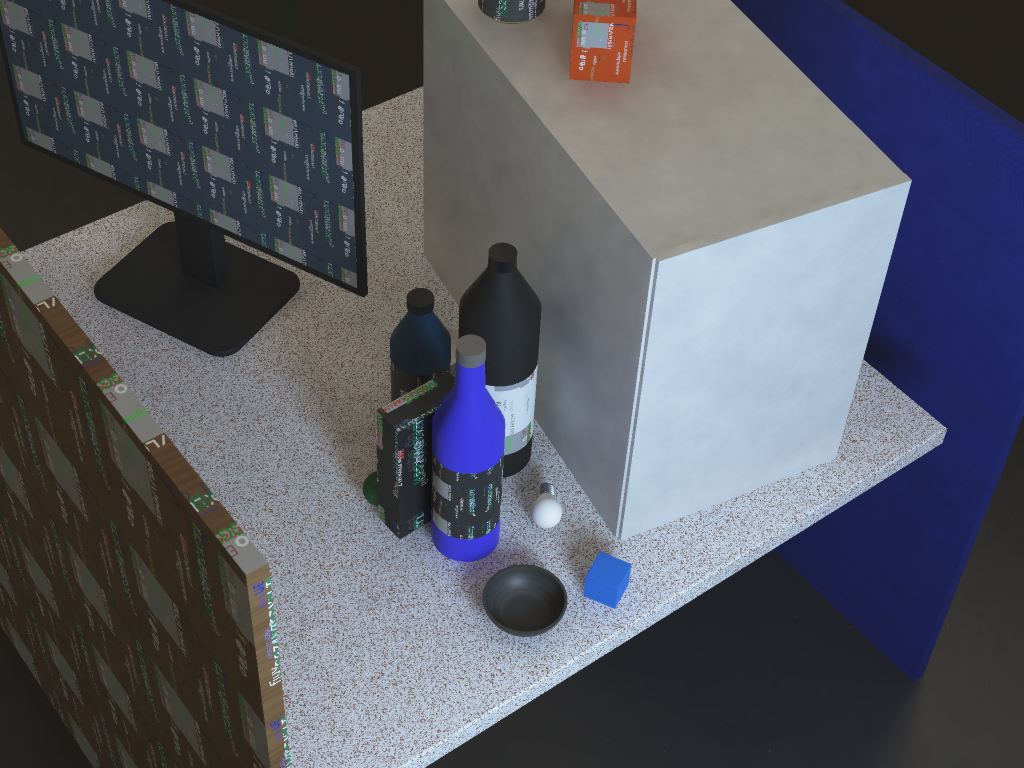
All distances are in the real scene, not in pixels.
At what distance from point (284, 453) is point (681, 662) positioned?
2.842 feet

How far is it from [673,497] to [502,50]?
523 millimetres

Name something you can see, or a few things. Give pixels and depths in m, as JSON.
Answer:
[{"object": "bowl", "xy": [525, 600], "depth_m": 1.812}, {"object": "cube", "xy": [607, 580], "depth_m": 1.793}]

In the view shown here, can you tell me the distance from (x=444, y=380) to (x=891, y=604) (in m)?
1.01

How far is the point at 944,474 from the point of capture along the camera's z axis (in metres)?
2.27

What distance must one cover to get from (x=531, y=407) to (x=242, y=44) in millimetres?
504

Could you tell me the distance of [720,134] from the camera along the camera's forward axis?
5.597 ft

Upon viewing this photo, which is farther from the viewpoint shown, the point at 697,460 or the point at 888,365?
the point at 888,365

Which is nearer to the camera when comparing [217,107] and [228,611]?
[228,611]

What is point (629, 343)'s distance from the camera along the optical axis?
5.516 feet

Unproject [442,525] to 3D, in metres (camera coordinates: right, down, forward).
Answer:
(-0.075, 0.153, 1.818)

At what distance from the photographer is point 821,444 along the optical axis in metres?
1.94

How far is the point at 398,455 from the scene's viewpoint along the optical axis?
1.76 m

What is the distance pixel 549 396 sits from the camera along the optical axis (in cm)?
193.2

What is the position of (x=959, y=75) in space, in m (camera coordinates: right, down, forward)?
(0.962, -0.663, 3.610)

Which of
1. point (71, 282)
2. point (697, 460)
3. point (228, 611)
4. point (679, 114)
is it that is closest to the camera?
point (228, 611)

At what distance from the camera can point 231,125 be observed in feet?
6.16

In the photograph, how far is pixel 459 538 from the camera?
71.64 inches
